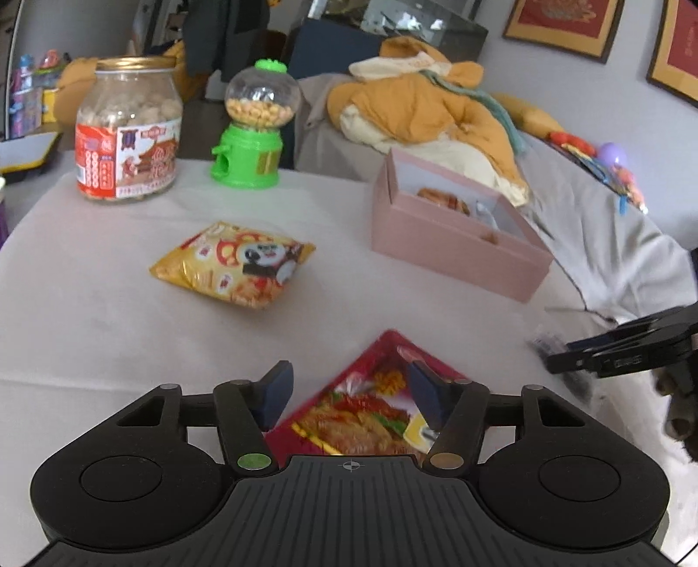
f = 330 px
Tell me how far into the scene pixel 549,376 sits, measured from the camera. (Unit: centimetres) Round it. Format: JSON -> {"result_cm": 25}
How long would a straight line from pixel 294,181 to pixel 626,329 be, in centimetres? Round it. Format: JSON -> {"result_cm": 42}
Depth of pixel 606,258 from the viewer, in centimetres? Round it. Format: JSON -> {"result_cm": 73}
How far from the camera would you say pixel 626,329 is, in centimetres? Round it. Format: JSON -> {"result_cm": 24}
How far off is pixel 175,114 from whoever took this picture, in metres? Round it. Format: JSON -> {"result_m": 0.25}
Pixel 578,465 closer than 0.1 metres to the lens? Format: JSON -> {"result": true}
